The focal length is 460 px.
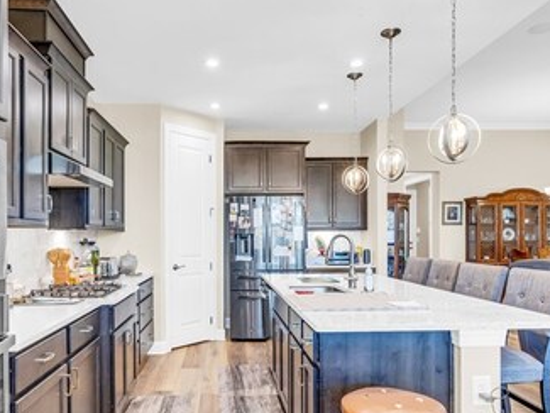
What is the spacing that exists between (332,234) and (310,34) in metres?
3.46

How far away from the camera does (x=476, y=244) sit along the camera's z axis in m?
7.34

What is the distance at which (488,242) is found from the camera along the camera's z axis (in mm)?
7336

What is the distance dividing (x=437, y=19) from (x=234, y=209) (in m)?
3.01

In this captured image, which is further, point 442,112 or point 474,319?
point 442,112

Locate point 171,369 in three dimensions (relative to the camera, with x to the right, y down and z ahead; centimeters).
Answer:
(-98, 154, 414)

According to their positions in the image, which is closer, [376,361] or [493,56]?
[376,361]

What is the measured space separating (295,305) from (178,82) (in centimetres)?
279

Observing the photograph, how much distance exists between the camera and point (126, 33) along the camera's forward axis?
3319 millimetres

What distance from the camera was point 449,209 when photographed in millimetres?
7593

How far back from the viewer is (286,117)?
5.91m

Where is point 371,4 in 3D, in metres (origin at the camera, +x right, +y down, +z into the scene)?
(0.58, -1.23, 3.06)

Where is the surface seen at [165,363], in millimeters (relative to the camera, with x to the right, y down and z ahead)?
(-1097, 1555, 4376)

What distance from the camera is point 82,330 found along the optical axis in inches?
90.4

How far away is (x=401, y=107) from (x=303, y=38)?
2.47 m

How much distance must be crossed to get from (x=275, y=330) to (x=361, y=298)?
107cm

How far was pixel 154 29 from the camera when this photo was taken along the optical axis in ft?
10.8

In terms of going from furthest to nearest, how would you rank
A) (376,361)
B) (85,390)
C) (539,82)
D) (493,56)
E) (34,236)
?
(539,82) → (493,56) → (34,236) → (85,390) → (376,361)

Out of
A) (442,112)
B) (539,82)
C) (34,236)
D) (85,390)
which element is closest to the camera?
(85,390)

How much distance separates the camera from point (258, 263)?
5501 mm

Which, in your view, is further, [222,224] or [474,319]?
[222,224]

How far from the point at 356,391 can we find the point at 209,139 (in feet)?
13.5

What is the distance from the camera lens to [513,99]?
6475mm
